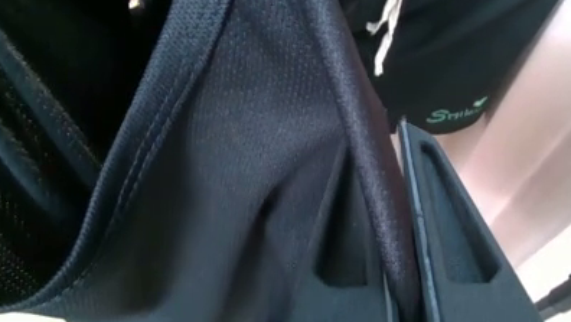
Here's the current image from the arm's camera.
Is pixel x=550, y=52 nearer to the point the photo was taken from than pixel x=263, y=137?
No.
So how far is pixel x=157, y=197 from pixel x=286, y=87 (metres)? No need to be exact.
About 0.05 m.
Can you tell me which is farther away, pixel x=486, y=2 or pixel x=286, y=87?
Pixel x=486, y=2.
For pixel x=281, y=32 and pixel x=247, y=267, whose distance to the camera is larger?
Pixel x=247, y=267.
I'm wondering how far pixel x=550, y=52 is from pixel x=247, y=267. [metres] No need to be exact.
About 0.53 m.
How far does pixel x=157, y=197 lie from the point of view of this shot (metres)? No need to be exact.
About 0.15 m.
